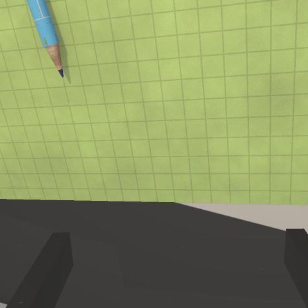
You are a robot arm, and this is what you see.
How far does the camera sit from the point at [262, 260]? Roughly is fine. About 43 inches.
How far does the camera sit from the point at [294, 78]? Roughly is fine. About 11 inches.
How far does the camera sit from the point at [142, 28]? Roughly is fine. About 11 inches.
